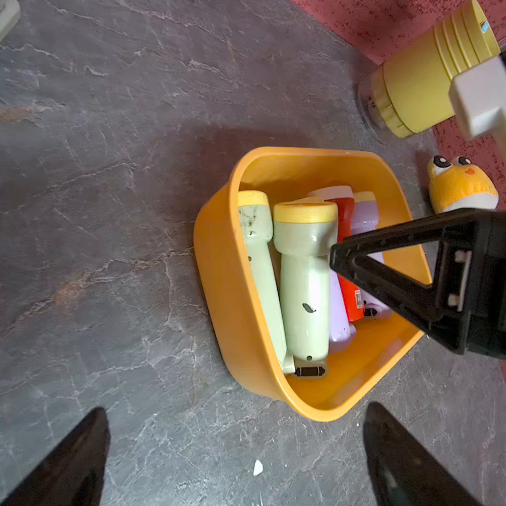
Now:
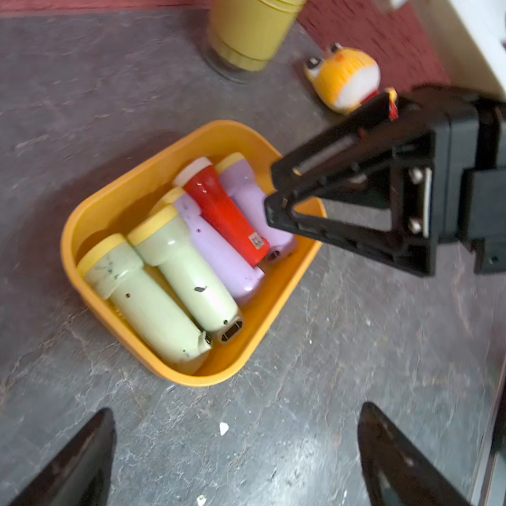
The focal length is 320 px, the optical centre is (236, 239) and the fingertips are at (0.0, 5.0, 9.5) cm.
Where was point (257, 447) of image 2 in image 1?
out of view
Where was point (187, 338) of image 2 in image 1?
[279, 345]
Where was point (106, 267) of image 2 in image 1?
[249, 218]
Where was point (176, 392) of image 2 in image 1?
[230, 398]
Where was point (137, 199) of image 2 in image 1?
[282, 179]
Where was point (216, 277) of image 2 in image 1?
[324, 305]
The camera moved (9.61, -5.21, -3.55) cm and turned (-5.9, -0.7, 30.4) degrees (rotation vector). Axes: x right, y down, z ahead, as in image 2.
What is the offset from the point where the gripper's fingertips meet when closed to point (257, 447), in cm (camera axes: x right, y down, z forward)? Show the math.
Match in image 1: out of view, so can't triangulate
Depth ≈ 27.5 cm
Right of the camera ≈ 1.8 cm
Down from the camera ≈ 16.8 cm
Offset = (right, down, depth) − fingertips = (1.8, 16.8, 27.5) − (0.0, 5.0, 9.5) = (1.8, 11.8, 18.0) cm
Would the fingertips close on that exact spot? no
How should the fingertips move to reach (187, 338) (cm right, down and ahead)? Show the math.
Match in image 1: (279, 345)
Lens distortion: small
With the camera's turn undone = (279, 345) rotated by (5.9, 0.7, -30.4) degrees = (320, 275)
Parallax in x = 320 − 187 = 133 px
Pixels from centre = 320 − 236 = 84 px
Depth = (focal length × move right − pixels from centre × move ahead) / parallax = (320 × 9.61 − 84 × (-3.55)) / 133 = (3075.2 − (-298.2)) / 133 = 3373.4 / 133 = 25.4 cm
Right of the camera ≈ -3.9 cm
Down from the camera ≈ 7.4 cm
Offset = (right, down, depth) − fingertips = (-3.9, 7.4, 25.4) − (0.0, 5.0, 9.5) = (-3.9, 2.4, 15.9) cm
Would the fingertips close on that exact spot? no
